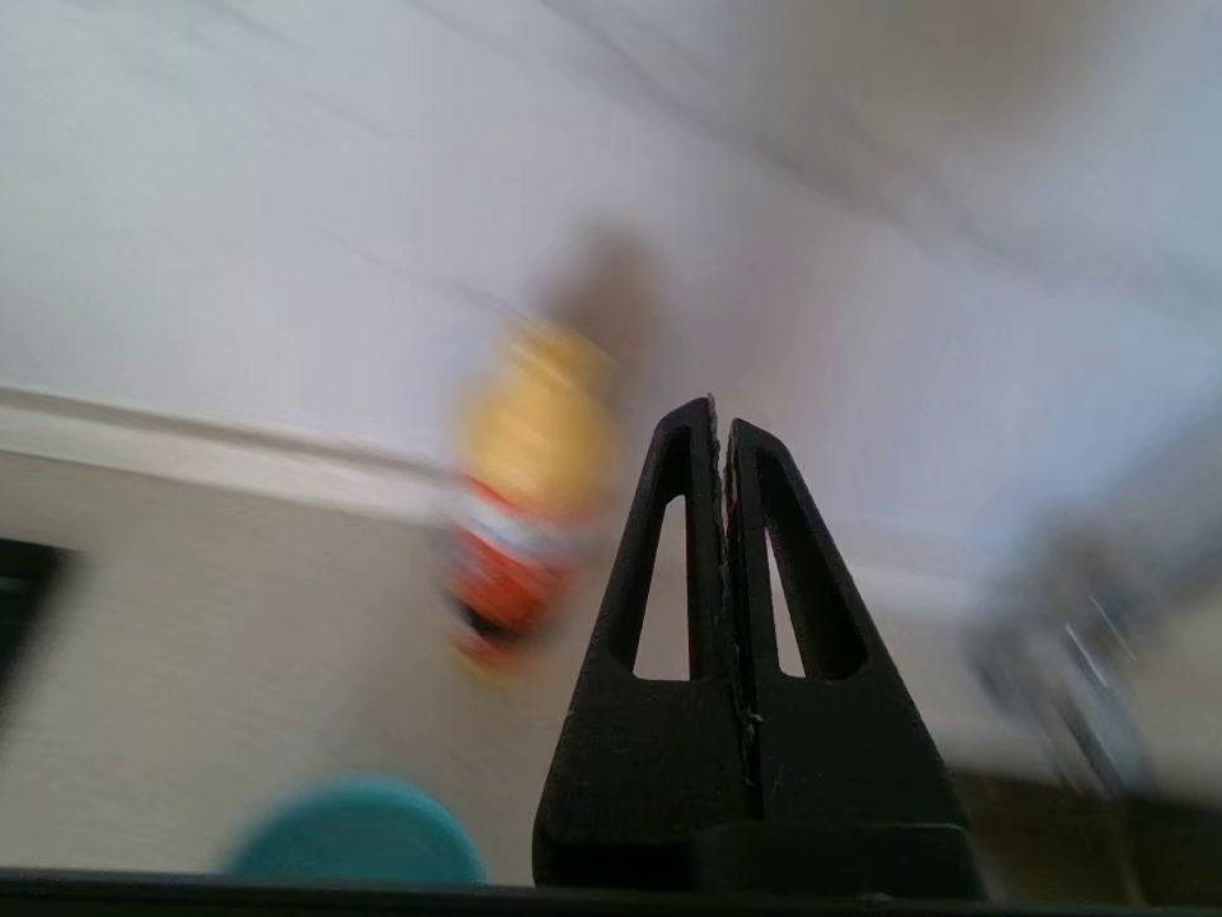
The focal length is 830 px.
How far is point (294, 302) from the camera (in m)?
0.366
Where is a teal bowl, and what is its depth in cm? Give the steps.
Location: (357, 834)
Endpoints: (253, 828), (468, 831)
Span in the image = sqrt((468 - 253)^2 + (831 - 828)^2) = 215 px
True span ≈ 9.5 cm
Distance from the camera = focal length * true span / span in the image = 830 * 9.5 / 215 = 36.7 cm
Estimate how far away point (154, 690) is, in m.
0.405
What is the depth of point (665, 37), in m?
0.261
